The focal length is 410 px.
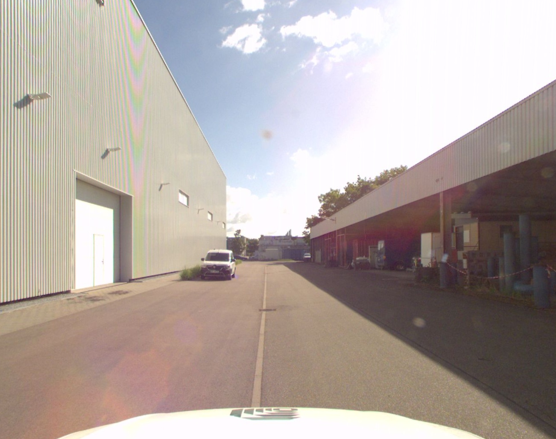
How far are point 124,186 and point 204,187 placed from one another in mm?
26080

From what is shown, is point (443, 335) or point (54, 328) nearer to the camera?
point (443, 335)

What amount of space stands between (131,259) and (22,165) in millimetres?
10019

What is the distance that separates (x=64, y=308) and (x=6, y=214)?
2.90 metres

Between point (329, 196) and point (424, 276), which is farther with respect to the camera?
point (329, 196)

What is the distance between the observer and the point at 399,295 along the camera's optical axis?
1394 cm

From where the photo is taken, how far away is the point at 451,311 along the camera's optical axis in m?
9.99

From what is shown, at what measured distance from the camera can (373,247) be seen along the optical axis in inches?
1380

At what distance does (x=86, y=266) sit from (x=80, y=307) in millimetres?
6500

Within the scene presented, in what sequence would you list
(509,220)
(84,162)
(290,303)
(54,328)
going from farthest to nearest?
(509,220) > (84,162) > (290,303) > (54,328)

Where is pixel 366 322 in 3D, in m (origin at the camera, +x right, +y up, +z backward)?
(1.87, -2.19, -8.83)

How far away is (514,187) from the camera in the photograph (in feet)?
81.4

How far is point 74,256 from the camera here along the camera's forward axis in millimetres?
14541

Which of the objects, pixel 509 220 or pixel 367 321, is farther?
pixel 509 220

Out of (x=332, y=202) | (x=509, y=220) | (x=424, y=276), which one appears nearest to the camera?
(x=424, y=276)

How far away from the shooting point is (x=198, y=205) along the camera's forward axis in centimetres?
4152

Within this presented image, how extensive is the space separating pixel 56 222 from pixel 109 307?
4.10 m

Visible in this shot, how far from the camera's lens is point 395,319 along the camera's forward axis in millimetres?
8958

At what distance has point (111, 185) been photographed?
18270 millimetres

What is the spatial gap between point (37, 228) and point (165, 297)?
453 cm

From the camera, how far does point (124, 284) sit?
1920 cm

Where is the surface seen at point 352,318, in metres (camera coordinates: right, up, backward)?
(1.68, -2.26, -9.38)

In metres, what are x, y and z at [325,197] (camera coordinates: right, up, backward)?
(8.83, 4.01, -80.99)
